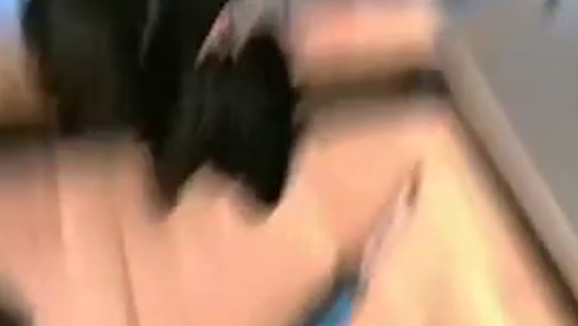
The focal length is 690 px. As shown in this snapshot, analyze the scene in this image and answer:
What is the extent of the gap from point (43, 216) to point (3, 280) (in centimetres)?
7.1

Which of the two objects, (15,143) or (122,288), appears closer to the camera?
(122,288)

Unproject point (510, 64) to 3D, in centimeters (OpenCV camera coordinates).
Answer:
(70.6, -31.9, 216.0)

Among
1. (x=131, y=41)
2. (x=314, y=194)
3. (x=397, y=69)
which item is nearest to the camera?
(x=131, y=41)

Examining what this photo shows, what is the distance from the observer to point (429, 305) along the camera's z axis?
608 mm

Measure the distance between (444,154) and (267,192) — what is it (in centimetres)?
53.1

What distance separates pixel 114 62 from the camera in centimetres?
24.6

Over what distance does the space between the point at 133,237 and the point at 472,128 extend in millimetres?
371

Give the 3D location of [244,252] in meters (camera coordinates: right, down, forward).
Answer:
(-0.038, 0.082, 0.648)

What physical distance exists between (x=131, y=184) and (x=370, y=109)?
0.260 m

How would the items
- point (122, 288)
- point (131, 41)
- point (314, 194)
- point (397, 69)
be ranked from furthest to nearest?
point (397, 69) → point (314, 194) → point (122, 288) → point (131, 41)

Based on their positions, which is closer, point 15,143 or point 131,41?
point 131,41

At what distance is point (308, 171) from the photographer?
0.719 metres

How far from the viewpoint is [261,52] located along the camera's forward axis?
0.834 feet

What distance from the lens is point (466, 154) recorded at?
0.746 m

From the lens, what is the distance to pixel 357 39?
2.849 ft

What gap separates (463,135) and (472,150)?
2.4 cm

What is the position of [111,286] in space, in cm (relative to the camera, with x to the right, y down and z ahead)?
(-14.6, 10.7, 62.1)

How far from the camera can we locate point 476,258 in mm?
646

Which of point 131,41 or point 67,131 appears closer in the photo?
point 131,41

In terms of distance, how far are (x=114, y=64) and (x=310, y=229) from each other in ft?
1.441

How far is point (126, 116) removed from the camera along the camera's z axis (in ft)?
0.829

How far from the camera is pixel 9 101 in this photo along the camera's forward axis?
2.511 feet
